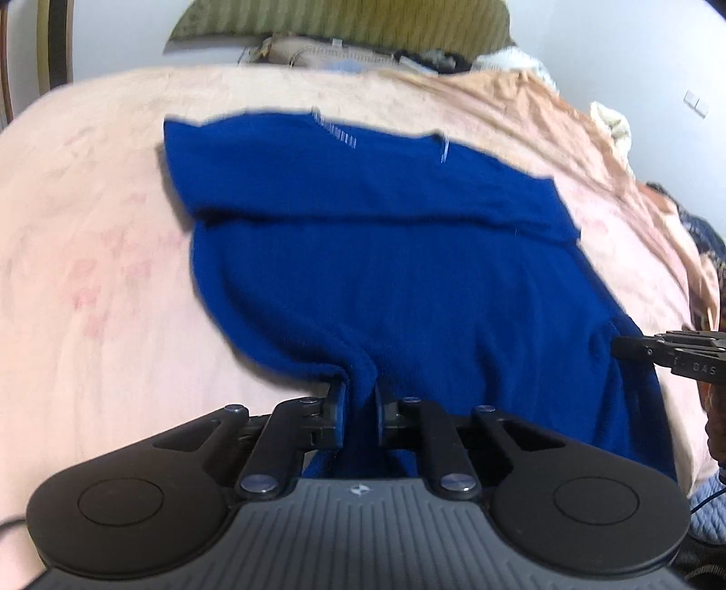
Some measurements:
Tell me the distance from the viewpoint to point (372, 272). Close to 224 mm.
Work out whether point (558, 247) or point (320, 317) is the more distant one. My answer is point (558, 247).
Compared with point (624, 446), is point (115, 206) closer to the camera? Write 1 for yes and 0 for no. 0
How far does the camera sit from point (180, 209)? Maybe 231 mm.
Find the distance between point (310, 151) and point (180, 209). It's about 130 mm.
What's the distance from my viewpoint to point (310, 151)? Approximately 292 mm.
